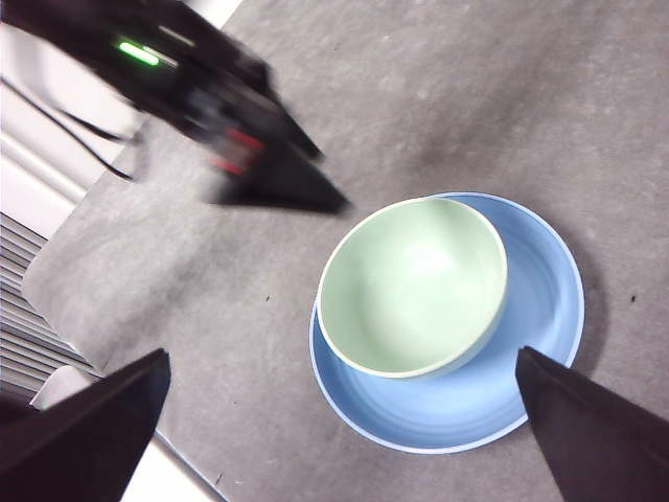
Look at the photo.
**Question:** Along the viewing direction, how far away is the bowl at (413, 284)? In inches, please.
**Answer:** 14.7

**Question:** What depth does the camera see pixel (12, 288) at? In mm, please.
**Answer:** 1327

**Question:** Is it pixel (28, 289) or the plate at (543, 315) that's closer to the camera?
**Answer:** plate at (543, 315)

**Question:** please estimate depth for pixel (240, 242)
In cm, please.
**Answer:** 51.7

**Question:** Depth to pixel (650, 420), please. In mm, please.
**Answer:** 84

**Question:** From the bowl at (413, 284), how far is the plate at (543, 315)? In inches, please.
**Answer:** 3.8

